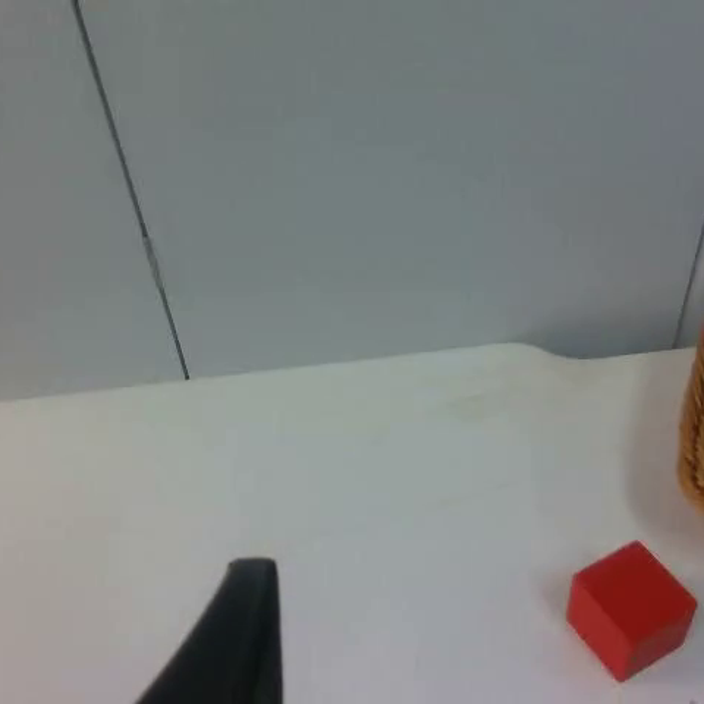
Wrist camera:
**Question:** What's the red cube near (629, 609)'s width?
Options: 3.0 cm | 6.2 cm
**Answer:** 6.2 cm

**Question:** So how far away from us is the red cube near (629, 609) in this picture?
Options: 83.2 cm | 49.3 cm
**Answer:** 49.3 cm

